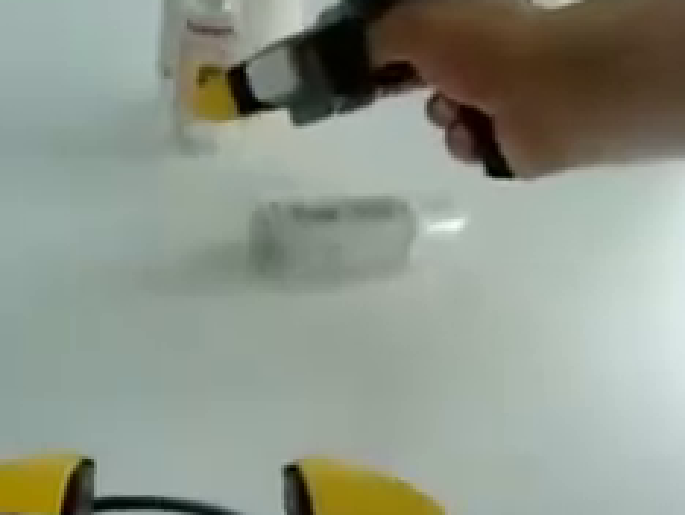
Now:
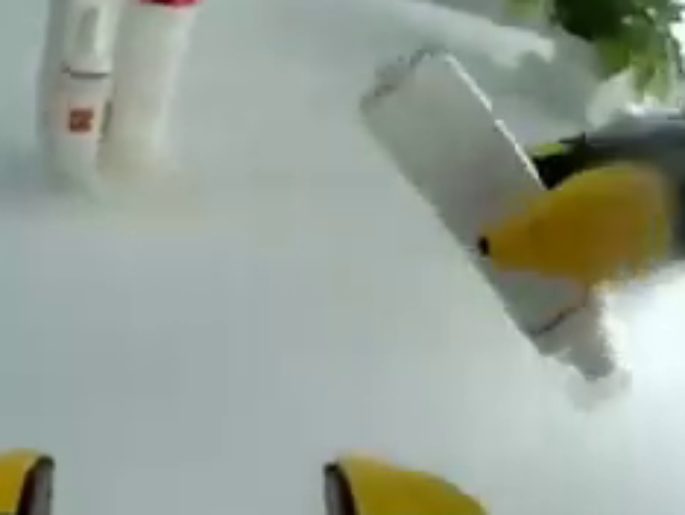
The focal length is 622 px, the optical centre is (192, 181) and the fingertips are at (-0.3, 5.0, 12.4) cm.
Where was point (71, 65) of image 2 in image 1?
[196, 22]
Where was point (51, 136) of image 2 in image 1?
[175, 95]
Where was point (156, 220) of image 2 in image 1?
[278, 177]
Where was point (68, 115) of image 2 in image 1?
[195, 72]
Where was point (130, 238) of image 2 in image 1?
[252, 195]
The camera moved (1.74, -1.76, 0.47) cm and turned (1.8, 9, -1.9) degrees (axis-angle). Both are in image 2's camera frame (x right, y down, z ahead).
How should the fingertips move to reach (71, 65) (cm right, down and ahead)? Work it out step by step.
Match in image 1: (196, 22)
Lens distortion: too large to triangulate
Estimated depth ≈ 34.3 cm
Right of the camera ≈ -6.8 cm
Down from the camera ≈ -6.5 cm
Offset = (right, down, depth) − fingertips = (-6.8, -6.5, 34.3) − (-0.3, 5.0, 12.4) = (-6.5, -11.5, 21.9) cm
Between the fingers? no
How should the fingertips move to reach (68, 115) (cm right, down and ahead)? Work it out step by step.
Match in image 1: (195, 72)
Lens distortion: small
Without the rotation = (195, 72) rotated by (-1.8, -9, 1.9) degrees = (100, 89)
Disparity in x = 100 − 68 = 32 px
Pixels from centre = 100 − 192 = -92 px
Depth = (focal length × move right − pixels from centre × move ahead) ÷ disparity = (622 × 1.74 − (-92) × 0.47) ÷ 32 = (1082.28 − (-43.24)) ÷ 32 = 1125.52 ÷ 32 = 35.2 cm
Right of the camera ≈ -7.1 cm
Down from the camera ≈ -3.8 cm
Offset = (right, down, depth) − fingertips = (-7.1, -3.8, 35.2) − (-0.3, 5.0, 12.4) = (-6.8, -8.8, 22.8) cm
Between the fingers? no
